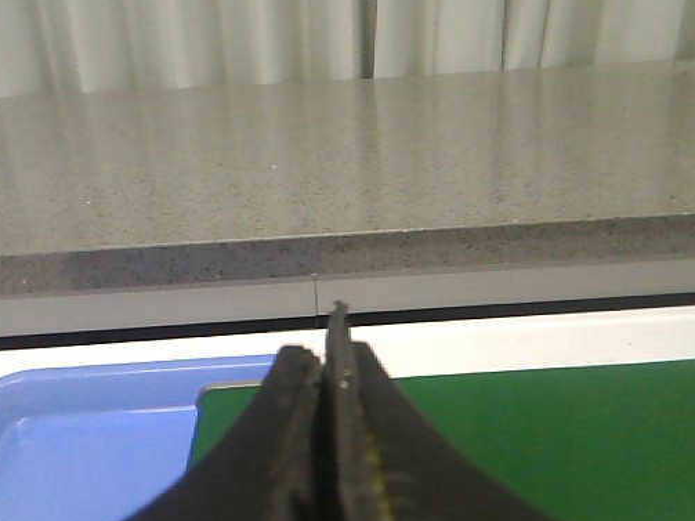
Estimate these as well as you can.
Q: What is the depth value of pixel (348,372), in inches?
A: 4.0 in
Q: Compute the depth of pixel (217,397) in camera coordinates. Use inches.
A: 16.5 in
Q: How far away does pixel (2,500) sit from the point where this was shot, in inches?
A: 17.3 in
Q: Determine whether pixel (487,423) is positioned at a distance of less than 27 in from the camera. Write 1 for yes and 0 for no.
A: 1
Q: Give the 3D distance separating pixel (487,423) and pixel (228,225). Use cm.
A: 29.5 cm
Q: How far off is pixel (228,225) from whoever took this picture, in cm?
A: 59.3 cm
